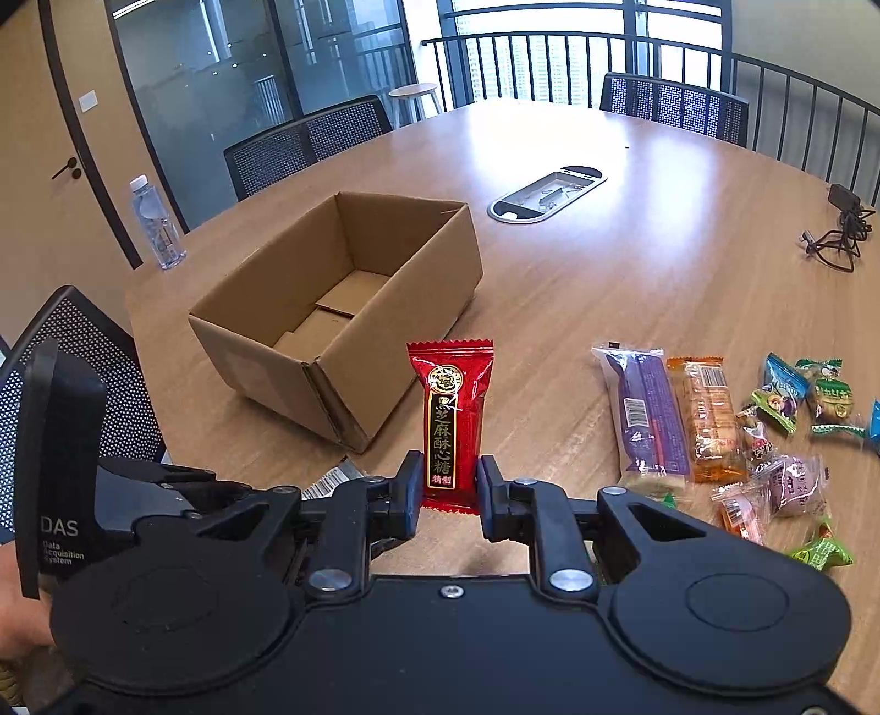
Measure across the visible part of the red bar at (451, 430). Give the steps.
Actual span ≈ 6.2 cm
Opposite edges: (450, 340), (453, 512)
Apparent span = √((453 − 450)² + (512 − 340)²) = 172 px
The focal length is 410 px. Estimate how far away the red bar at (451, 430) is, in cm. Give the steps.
Depth = focal length × actual span / apparent span = 410 × 6.2 / 172 = 14.8 cm
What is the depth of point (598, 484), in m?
0.25
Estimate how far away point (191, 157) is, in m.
1.51
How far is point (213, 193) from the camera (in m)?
1.70
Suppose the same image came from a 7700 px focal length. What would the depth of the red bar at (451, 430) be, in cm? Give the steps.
Depth = focal length × actual span / apparent span = 7700 × 6.2 / 172 = 277.6 cm
